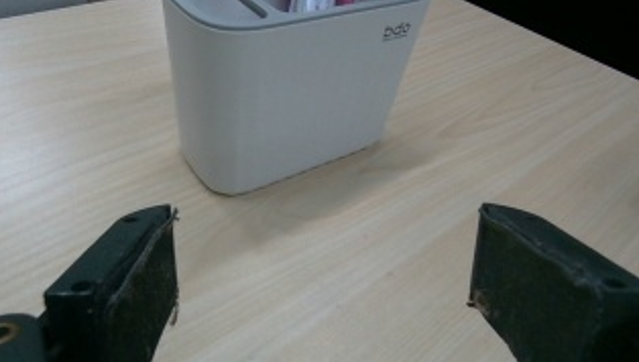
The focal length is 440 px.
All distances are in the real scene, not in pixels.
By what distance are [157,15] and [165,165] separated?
0.232 meters

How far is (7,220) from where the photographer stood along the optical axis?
23.4cm

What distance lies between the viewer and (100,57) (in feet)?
1.217

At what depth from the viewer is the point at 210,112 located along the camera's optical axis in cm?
23.1

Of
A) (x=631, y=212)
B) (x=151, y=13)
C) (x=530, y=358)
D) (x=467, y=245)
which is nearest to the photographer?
(x=530, y=358)

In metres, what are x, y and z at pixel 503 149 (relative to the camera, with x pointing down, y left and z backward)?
(-0.025, -0.145, -0.360)

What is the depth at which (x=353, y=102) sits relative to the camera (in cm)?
27.7

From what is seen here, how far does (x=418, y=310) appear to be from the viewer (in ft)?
0.775

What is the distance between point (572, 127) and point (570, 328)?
38.3 centimetres

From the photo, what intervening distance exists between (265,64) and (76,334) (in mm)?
172

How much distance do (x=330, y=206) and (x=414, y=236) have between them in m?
0.055

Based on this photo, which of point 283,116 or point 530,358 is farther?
point 283,116

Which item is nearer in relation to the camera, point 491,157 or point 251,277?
point 251,277

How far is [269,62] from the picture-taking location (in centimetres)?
21.5

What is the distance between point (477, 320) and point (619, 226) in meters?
0.149

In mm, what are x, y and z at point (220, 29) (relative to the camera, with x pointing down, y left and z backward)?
(-67, 44, -195)

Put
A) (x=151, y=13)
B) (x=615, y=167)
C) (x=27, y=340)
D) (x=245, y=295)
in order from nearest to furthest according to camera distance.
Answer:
1. (x=27, y=340)
2. (x=245, y=295)
3. (x=615, y=167)
4. (x=151, y=13)

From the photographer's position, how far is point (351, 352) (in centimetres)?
21.1

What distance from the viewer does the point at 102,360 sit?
2.49 inches

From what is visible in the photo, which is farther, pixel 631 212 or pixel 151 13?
pixel 151 13

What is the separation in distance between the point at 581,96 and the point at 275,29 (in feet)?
1.203

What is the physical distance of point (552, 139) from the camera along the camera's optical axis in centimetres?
38.3

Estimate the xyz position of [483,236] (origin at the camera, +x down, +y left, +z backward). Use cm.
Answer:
(1.2, -3.5, -9.7)
